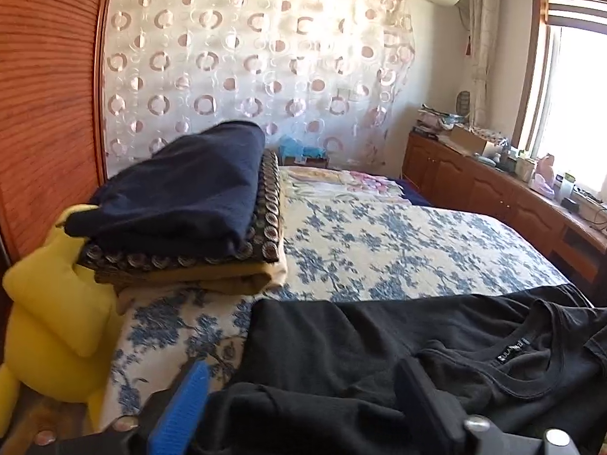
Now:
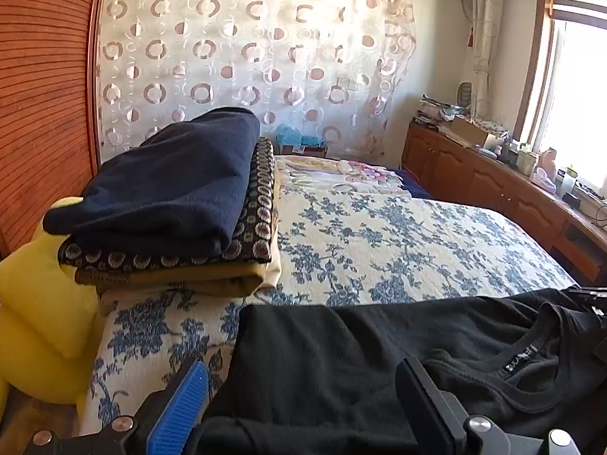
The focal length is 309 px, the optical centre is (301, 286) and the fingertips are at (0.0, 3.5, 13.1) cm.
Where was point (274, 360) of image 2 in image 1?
[284, 345]
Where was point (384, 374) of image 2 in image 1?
[382, 361]
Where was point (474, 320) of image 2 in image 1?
[467, 315]
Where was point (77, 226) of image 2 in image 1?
[100, 228]
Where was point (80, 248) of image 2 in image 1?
[101, 249]
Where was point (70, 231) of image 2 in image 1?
[91, 233]
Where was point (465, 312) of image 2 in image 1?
[459, 308]
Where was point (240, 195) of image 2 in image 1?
[250, 202]
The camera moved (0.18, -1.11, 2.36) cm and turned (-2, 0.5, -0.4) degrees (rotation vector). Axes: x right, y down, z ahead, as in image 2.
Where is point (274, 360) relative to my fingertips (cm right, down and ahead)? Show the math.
Match in image 1: (284, 345)
Lens distortion: small
Corrected for the turn = (284, 345) rotated by (2, -0.5, 0.4) degrees = (281, 334)
Parallax in y = 334 − 360 = -26 px
Pixels from centre = 334 − 286 = 48 px
Depth = (focal length × move down − pixels from centre × move ahead) ÷ parallax = (309 × (-1.11) − 48 × 2.36) ÷ (-26) = (-342.99 − 113.28) ÷ (-26) = -456.27 ÷ (-26) = 17.5 cm
Right of the camera = (x − centre x) × depth ÷ focal length = (274 − 301) × 17.5 ÷ 309 = -1.5 cm
Down from the camera = (y − centre y) × depth ÷ focal length = (360 − 286) × 17.5 ÷ 309 = 4.2 cm
From the fingertips = (right, down, depth) − fingertips = (-1.5, 4.2, 17.5) − (0.0, 3.5, 13.1) = (-1.5, 0.7, 4.4) cm
If I closed now, would that point be between the fingertips? no
